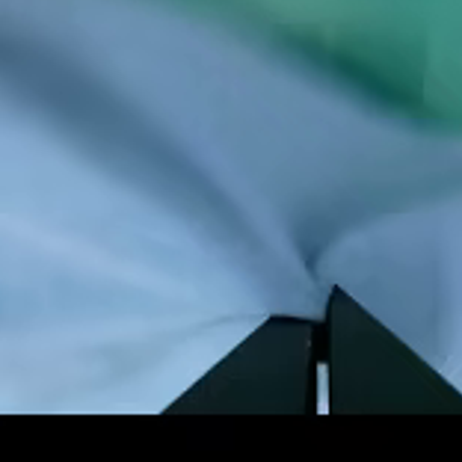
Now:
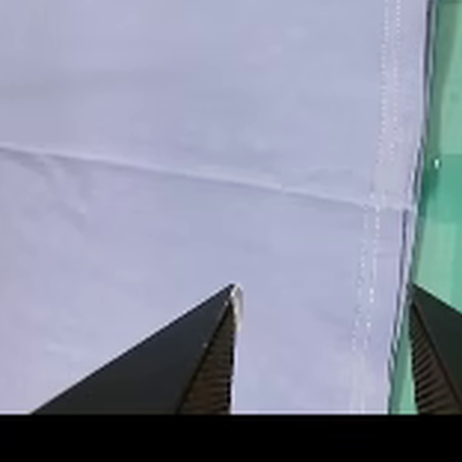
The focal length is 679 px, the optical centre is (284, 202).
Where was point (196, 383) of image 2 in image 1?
on the gripper
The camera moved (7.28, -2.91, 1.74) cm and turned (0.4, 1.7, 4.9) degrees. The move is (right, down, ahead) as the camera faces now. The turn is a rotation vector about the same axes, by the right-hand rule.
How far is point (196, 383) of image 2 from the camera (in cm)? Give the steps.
Match in image 1: it moves with the camera, so can't triangulate
Depth by eye ≈ 13.0 cm
